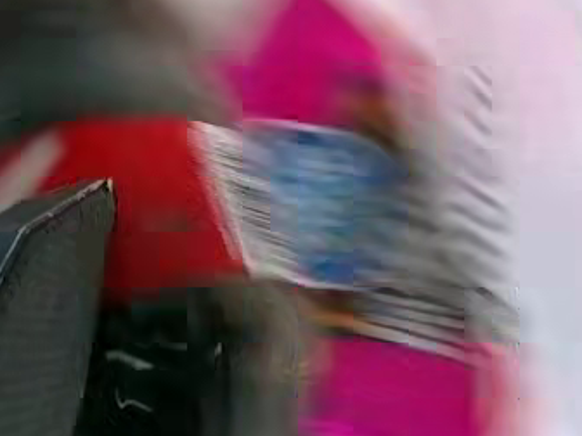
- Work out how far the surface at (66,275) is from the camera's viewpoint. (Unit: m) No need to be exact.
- 0.08 m
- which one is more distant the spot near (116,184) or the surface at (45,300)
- The spot near (116,184)
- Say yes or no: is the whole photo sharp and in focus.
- No, it's very blurry
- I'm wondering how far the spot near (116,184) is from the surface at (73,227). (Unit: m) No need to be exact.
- 0.02 m
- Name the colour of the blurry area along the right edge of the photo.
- Pale pinkish white
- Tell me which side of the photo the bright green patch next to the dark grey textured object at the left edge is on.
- The patch next to the dark grey textured object is red, not green, and it is on the left side.
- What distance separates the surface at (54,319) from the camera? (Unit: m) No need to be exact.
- 0.08 m
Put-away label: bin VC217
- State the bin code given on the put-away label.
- VC217
